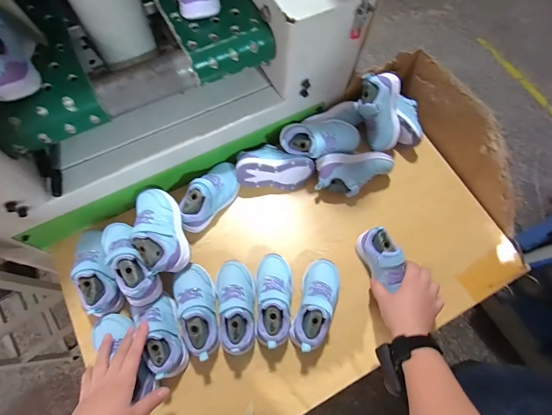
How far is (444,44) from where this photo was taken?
1939mm

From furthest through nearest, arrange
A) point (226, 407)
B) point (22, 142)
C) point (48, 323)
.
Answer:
point (48, 323) > point (226, 407) > point (22, 142)

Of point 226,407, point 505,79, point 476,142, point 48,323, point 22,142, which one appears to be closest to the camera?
point 22,142

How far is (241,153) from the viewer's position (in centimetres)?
65.7

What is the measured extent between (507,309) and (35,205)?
147.4cm

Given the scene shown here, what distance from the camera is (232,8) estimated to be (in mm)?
512

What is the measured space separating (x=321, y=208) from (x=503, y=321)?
1039mm

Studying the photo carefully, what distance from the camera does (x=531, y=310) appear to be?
1.11m

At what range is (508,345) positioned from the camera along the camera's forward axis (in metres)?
1.21

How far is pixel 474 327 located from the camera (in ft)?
4.44

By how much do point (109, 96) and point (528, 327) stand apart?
1.43 meters

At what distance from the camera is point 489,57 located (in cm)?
189.2

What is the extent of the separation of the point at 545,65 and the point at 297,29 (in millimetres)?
2128

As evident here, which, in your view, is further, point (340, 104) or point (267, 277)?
point (340, 104)

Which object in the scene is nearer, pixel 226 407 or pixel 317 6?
pixel 317 6

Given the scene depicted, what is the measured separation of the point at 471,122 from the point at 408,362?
0.47m

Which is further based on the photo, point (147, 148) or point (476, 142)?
point (476, 142)

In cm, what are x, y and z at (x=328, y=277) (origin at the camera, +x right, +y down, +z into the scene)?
(9.5, 12.7, 58.3)

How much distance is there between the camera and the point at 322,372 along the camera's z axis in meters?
0.56

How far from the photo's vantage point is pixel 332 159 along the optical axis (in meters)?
0.62

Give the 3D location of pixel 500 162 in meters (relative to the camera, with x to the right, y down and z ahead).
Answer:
(0.431, -0.086, 0.617)

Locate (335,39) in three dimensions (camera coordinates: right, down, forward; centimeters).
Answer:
(9.6, -27.0, 51.7)

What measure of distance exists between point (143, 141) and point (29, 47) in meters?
0.20
